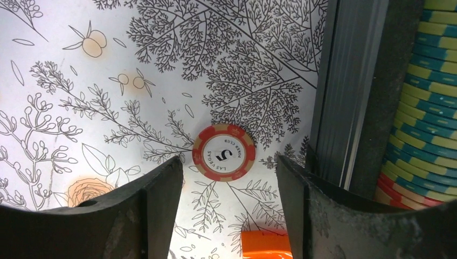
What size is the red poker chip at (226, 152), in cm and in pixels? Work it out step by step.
True size ≈ 4.0 cm
Edges: (192, 152), (255, 152)
Size in pixels = 255 - 192 = 63 px
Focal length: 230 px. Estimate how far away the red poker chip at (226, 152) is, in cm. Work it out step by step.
Distance from the camera = focal length · true size / size in pixels = 230 · 4.0 / 63 = 14.6 cm
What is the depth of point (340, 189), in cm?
8.9
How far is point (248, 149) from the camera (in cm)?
14.7
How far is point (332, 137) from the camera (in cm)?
10.7
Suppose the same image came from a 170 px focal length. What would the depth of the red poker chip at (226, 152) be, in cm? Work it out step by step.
Distance from the camera = focal length · true size / size in pixels = 170 · 4.0 / 63 = 10.8 cm
